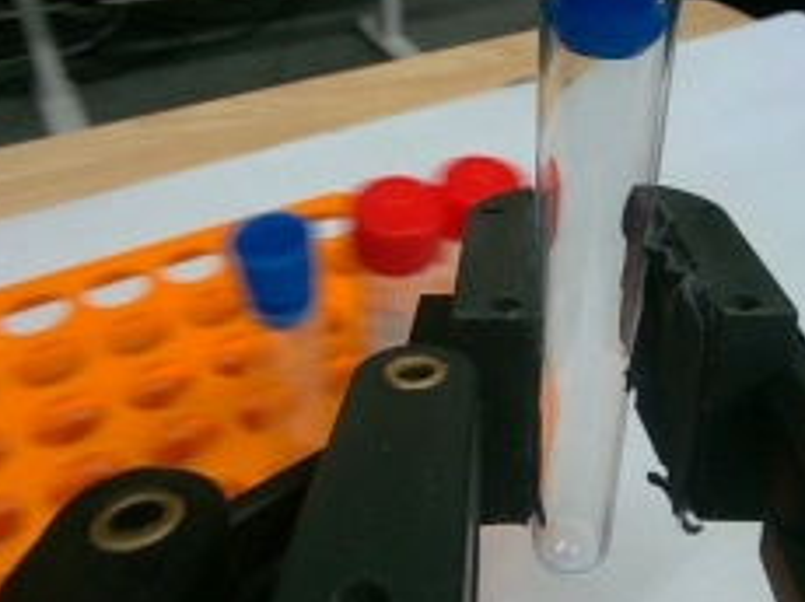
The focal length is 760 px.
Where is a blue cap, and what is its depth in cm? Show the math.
Location: (274, 239)
Edges: (274, 215), (274, 327)
Size in pixels = 327 - 215 = 112 px
Actual size: about 2.2 cm
Distance from the camera = focal length * actual size / size in pixels = 760 * 2.2 / 112 = 14.9 cm
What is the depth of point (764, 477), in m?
0.08
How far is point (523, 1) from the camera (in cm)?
220.4
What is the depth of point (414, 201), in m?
0.16
